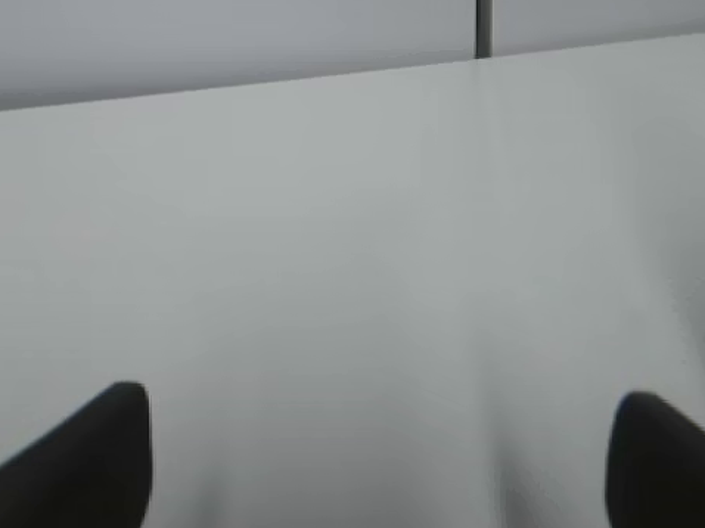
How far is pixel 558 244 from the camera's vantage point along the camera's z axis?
27.5 cm

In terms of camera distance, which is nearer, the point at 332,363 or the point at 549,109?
the point at 332,363

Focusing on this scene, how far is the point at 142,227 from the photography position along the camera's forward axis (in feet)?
1.001

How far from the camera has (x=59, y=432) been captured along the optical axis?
101 millimetres

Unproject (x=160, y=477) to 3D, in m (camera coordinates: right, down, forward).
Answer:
(-0.058, 0.064, 0.225)

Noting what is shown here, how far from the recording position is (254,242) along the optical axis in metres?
0.292

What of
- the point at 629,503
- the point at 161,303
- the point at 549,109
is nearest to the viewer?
the point at 629,503

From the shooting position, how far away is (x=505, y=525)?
8.05 inches

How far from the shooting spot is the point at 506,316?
0.831ft

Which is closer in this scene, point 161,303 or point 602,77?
point 161,303

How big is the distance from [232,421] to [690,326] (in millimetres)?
155

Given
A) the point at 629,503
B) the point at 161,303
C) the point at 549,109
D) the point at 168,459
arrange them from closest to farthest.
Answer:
the point at 629,503
the point at 168,459
the point at 161,303
the point at 549,109

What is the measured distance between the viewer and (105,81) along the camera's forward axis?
0.384 meters

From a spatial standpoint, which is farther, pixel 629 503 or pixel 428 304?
pixel 428 304

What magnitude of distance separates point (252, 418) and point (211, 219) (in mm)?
101

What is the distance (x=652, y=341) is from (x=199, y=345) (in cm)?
15.4

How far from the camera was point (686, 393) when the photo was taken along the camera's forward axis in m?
0.226

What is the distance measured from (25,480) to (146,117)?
299 millimetres

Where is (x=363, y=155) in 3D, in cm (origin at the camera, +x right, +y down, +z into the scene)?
(0.5, -4.9, 32.5)

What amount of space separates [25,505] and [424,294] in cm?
19.1

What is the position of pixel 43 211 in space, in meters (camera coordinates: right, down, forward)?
(-0.134, -0.023, 0.320)

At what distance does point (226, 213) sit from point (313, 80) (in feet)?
0.348

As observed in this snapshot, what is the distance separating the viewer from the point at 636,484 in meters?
0.109
